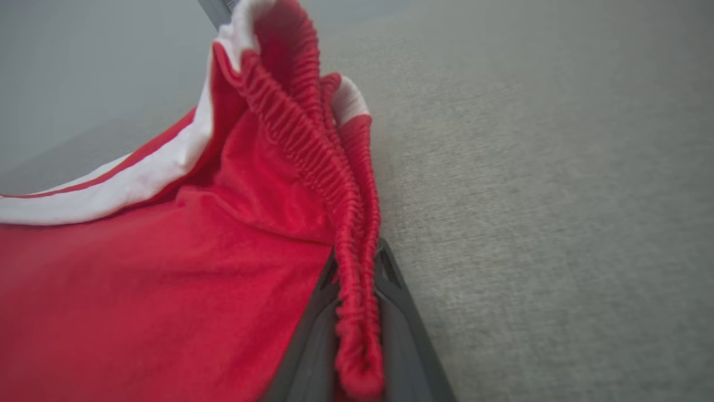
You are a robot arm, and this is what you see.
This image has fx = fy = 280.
Could you estimate how far the spot at pixel (156, 48) is from the camera? (Unit: cm)
=> roughly 51.1 cm
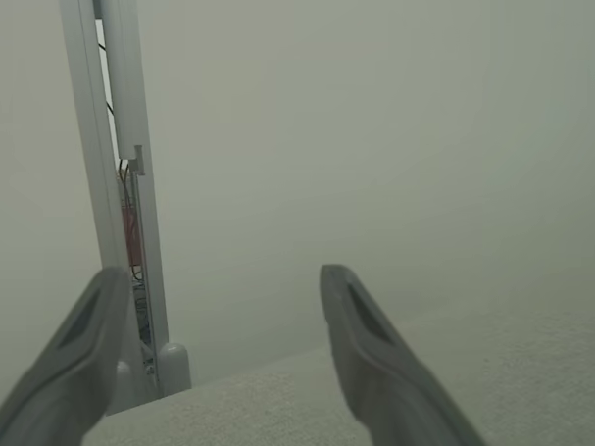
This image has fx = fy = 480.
Could you estimate how far the spot at pixel (109, 30) is from the camera? (Unit: cm)
=> roughly 48.3 cm
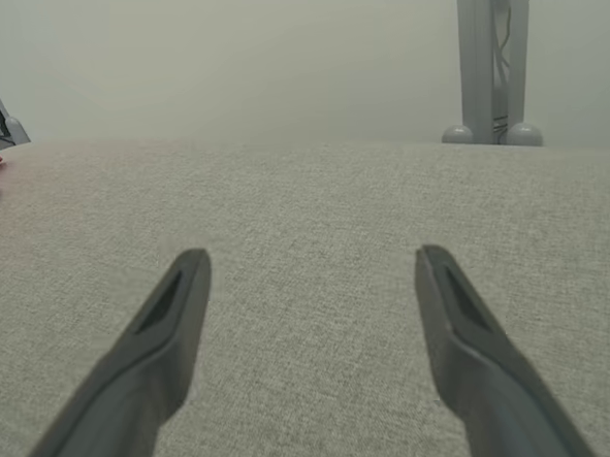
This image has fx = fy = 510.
Could you estimate how far the spot at pixel (517, 222) is from the camera? (Unit: cm)
=> roughly 26.0 cm
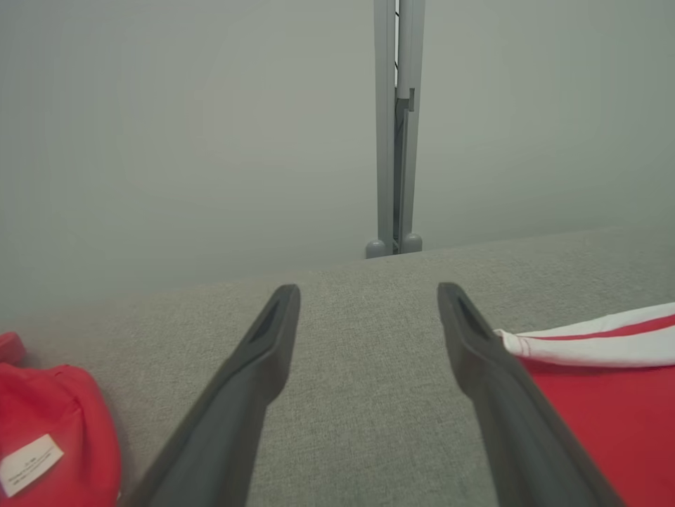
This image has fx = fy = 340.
Could you estimate how far the spot at pixel (656, 368) is from the camera? (Unit: cm)
=> roughly 19.7 cm
